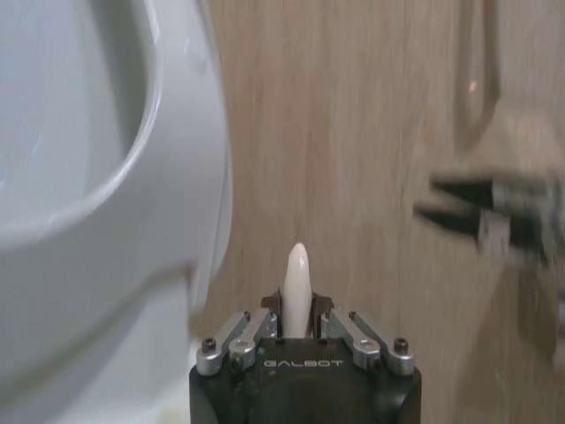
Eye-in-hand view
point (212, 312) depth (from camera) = 0.621 metres.
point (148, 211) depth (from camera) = 0.189 metres.
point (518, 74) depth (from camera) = 0.415 metres.
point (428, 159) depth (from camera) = 0.461 metres.
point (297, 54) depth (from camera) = 0.552 metres.
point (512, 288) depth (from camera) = 0.415 metres.
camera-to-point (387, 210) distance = 0.484 metres.
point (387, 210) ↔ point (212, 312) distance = 0.394 metres.
